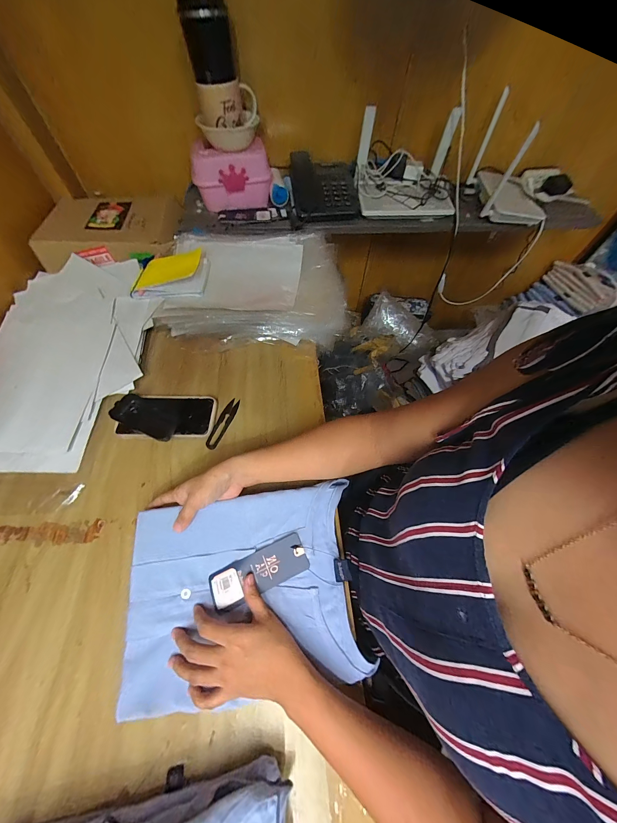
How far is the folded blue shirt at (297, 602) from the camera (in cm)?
33.6
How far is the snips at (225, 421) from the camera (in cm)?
46.9
